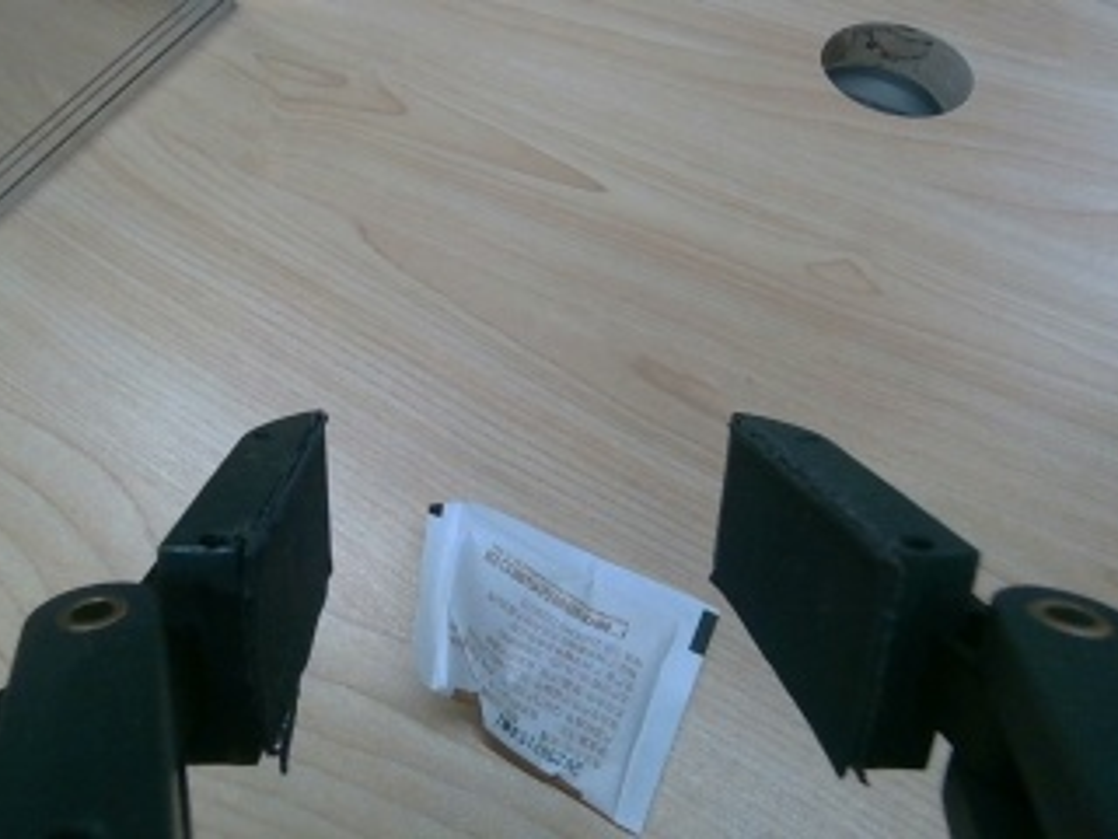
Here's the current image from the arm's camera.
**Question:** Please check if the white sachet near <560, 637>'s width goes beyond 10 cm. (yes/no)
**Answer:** No

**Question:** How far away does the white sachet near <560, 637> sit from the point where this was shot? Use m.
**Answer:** 0.162 m

